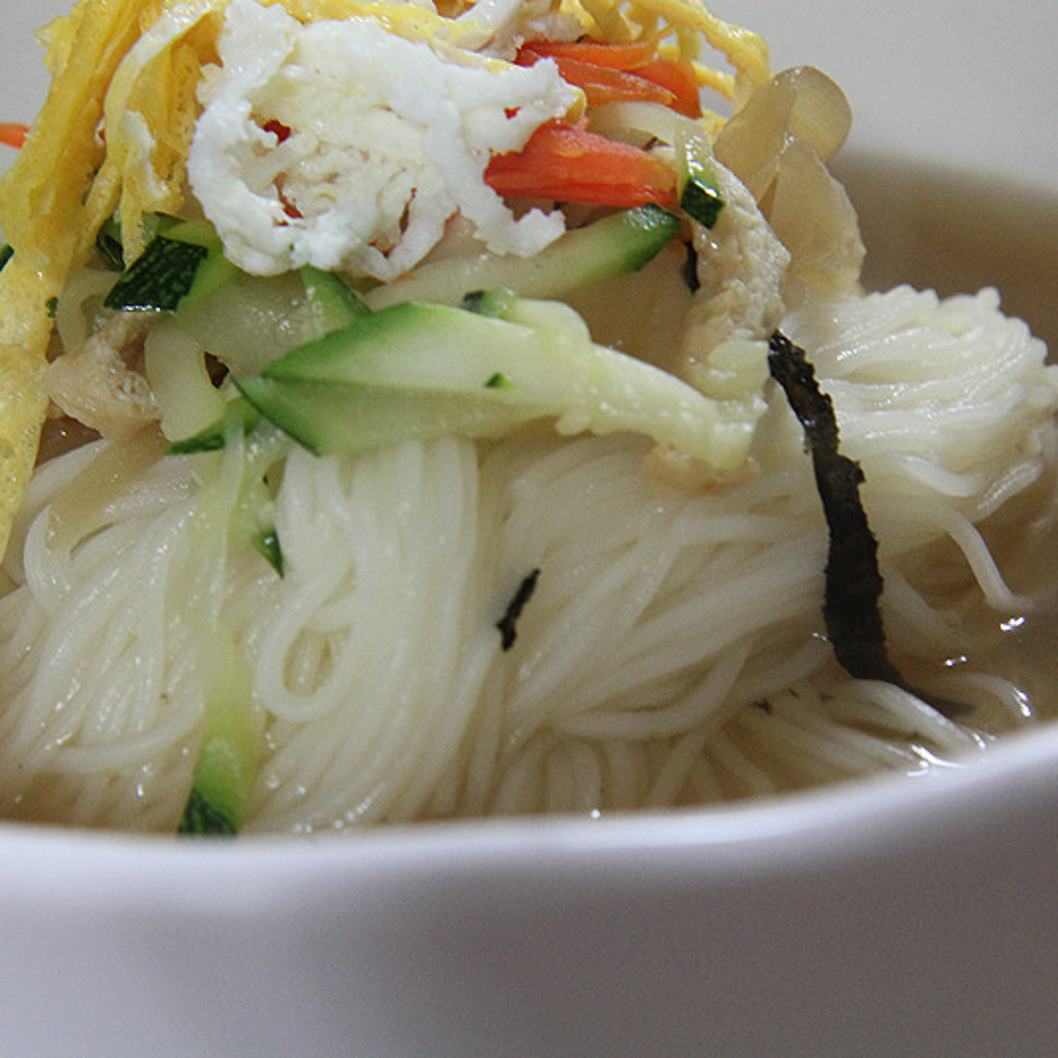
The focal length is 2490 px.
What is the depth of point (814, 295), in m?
0.242
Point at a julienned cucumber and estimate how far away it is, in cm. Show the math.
Location: (486, 385)
Edge pixels: (241, 377), (762, 401)
Size in the image = sqrt((762 - 241)^2 + (401 - 377)^2) = 522 px
Actual size: about 4.3 cm
Distance = focal length * actual size / size in the image = 2490 * 4.3 / 522 = 20.5 cm
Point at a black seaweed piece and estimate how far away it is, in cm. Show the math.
Location: (841, 522)
Edge pixels: (790, 340), (877, 680)
Size in the image = sqrt((877 - 790)^2 + (680 - 340)^2) = 351 px
Actual size: about 3.1 cm
Distance = focal length * actual size / size in the image = 2490 * 3.1 / 351 = 22.0 cm
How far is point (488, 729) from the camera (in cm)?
21.5
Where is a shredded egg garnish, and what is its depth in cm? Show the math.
Location: (360, 143)
Edge pixels: (194, 139), (577, 107)
Size in the image = sqrt((577 - 194)^2 + (139 - 107)^2) = 384 px
Actual size: about 3.2 cm
Distance = focal length * actual size / size in the image = 2490 * 3.2 / 384 = 20.8 cm
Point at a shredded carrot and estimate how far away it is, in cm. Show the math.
Location: (581, 170)
Edge pixels: (490, 162), (672, 178)
Size in the image = sqrt((672 - 490)^2 + (178 - 162)^2) = 183 px
Actual size: about 1.5 cm
Distance = focal length * actual size / size in the image = 2490 * 1.5 / 183 = 20.4 cm
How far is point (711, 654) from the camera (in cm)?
22.1
